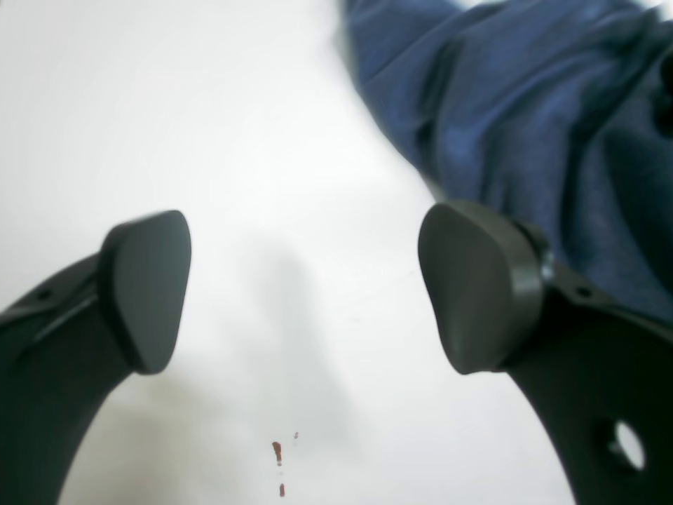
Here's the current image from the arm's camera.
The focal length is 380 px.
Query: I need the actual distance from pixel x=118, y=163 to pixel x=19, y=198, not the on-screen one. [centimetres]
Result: ~7.4 cm
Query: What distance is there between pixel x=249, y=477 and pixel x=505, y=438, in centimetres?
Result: ~12.5 cm
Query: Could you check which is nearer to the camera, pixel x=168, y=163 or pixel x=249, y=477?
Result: pixel x=249, y=477
